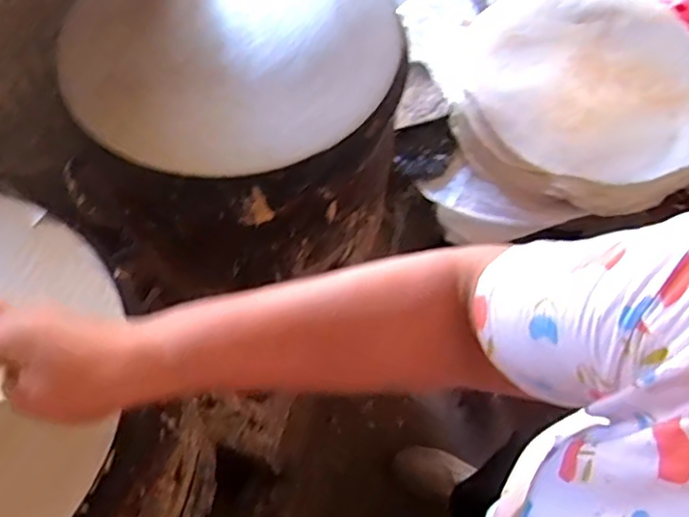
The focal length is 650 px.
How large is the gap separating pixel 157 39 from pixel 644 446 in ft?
1.988

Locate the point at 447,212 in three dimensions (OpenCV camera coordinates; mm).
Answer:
(148, -66, 926)

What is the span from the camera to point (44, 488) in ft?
2.337

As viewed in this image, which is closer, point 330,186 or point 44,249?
point 44,249

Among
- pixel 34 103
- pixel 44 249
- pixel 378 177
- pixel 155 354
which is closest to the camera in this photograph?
pixel 155 354

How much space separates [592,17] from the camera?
976mm

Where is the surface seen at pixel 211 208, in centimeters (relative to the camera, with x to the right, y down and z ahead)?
(-13.8, -5.2, 66.8)

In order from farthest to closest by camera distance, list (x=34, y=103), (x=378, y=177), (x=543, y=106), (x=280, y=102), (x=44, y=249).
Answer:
(x=34, y=103) > (x=543, y=106) > (x=378, y=177) > (x=280, y=102) > (x=44, y=249)

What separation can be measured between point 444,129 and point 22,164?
29.53 inches

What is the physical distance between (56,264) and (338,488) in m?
0.897

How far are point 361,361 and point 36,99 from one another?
88.4 cm

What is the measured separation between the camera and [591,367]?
320mm

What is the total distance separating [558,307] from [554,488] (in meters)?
0.111

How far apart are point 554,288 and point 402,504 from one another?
3.578 feet

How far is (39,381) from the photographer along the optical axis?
14.10 inches

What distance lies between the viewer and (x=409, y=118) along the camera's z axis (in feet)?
3.178

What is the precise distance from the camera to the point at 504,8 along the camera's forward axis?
3.439 ft

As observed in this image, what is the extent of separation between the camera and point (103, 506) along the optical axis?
1.791 ft

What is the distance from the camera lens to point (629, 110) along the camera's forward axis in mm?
927

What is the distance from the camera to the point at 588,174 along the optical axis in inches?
34.57

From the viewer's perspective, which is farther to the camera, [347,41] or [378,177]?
[378,177]

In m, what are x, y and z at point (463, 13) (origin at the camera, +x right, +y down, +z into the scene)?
(0.204, -0.420, 1.094)

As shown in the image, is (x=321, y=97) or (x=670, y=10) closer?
(x=321, y=97)
